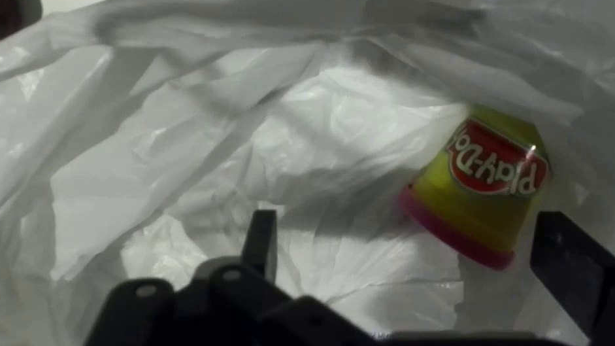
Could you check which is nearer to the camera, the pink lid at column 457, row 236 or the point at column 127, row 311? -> Of the pink lid at column 457, row 236 and the point at column 127, row 311, the shallower in depth is the point at column 127, row 311.
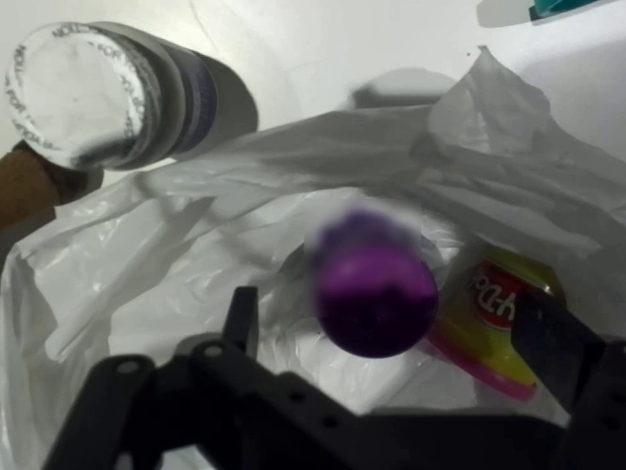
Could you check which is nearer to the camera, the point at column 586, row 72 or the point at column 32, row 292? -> Of the point at column 586, row 72 and the point at column 32, row 292, the shallower in depth is the point at column 32, row 292.
